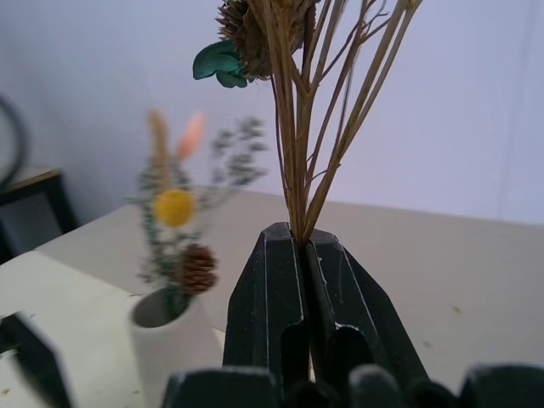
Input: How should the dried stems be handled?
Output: Gently, as they may snap
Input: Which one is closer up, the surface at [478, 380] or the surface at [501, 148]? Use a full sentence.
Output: In this photo, of the surface at [478, 380] and the surface at [501, 148], the one closer to the camera is the surface at [478, 380].
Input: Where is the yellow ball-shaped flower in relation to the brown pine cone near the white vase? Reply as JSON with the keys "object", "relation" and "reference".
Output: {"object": "yellow ball-shaped flower", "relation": "above", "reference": "brown pine cone"}
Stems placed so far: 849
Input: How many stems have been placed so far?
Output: 849 stems
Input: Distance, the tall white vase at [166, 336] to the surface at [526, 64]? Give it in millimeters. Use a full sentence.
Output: The distance from the tall white vase at [166, 336] to the surface at [526, 64] is 561 millimeters.
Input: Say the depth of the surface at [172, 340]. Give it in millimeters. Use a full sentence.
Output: From the lens, the surface at [172, 340] is about 252 millimeters away.
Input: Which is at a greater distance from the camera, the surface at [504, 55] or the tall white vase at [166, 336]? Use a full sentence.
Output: Between the surface at [504, 55] and the tall white vase at [166, 336], the greater distance from the camera belongs to the surface at [504, 55].
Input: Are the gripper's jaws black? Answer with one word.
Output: Yes
